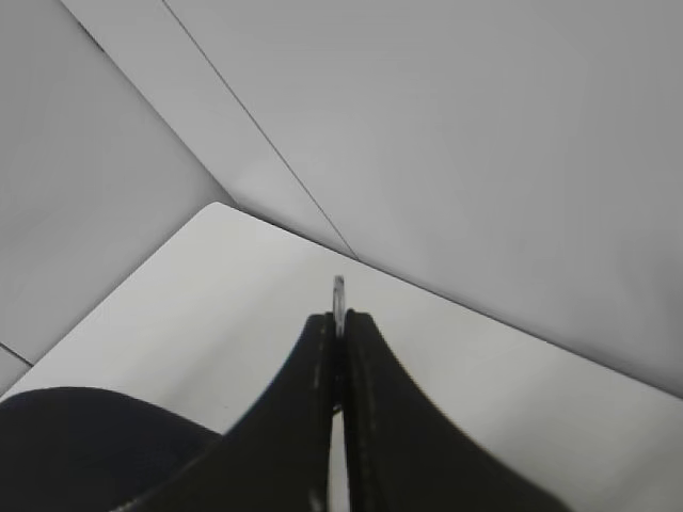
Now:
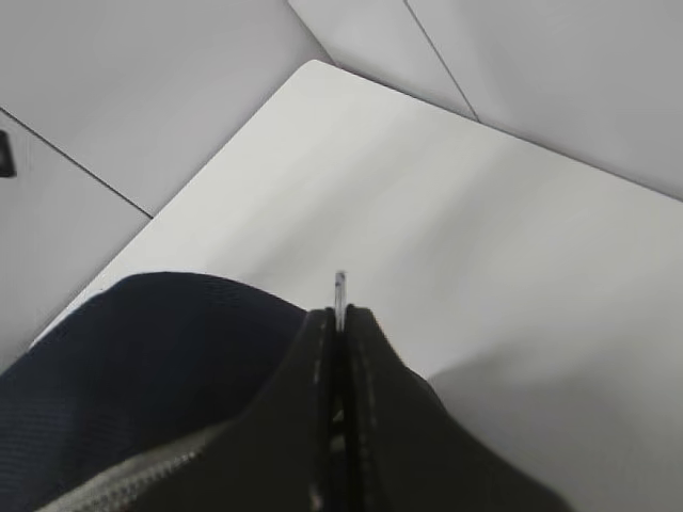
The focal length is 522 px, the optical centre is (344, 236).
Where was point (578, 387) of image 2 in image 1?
out of view
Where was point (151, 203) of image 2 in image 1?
[32, 350]
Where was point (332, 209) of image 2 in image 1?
[222, 349]
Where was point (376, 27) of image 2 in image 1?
[265, 176]
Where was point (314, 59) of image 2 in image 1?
[216, 201]
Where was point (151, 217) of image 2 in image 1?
[31, 364]
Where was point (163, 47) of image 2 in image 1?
[61, 191]
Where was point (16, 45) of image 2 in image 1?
out of view
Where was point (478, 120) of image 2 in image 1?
[358, 259]
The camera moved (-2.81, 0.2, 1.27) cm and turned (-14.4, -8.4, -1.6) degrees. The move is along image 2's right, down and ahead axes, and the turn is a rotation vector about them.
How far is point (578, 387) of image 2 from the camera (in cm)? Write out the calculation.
In image 1: out of view, so can't triangulate
Estimated depth: about 25.3 cm
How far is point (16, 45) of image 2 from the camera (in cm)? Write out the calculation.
In image 1: out of view, so can't triangulate
Estimated depth: about 62.8 cm
